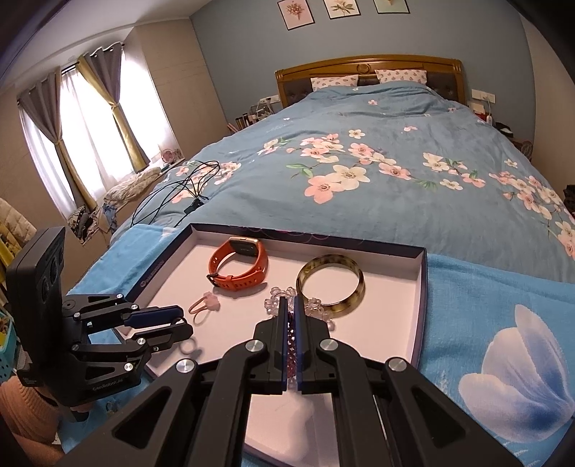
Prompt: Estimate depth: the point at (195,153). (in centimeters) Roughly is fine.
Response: 227 centimeters

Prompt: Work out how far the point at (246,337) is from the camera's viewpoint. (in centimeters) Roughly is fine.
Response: 18 centimeters

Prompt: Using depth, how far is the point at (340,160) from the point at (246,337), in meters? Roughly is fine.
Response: 0.47 meters

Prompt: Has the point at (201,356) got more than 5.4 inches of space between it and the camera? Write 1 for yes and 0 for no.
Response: 1

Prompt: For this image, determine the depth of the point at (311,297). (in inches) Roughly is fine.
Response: 8 inches

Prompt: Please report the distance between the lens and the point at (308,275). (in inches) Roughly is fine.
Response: 8 inches

